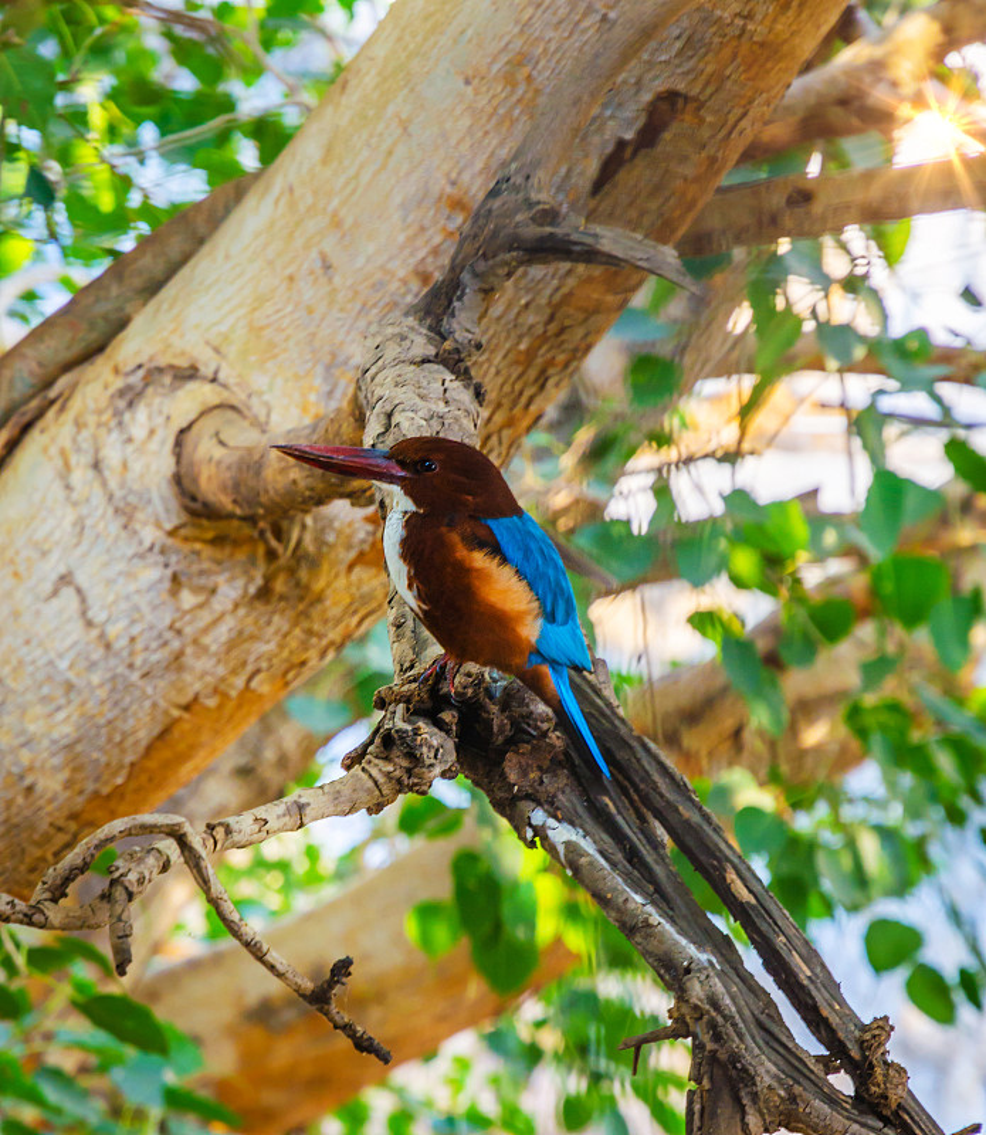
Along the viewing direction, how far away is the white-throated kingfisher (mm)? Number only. 801
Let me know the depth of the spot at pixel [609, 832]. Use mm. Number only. 719
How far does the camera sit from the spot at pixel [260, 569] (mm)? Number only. 1019
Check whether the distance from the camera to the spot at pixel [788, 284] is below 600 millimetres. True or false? False.
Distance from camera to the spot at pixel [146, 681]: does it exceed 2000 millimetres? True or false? False.
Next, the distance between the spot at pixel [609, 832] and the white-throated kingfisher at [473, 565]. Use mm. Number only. 154
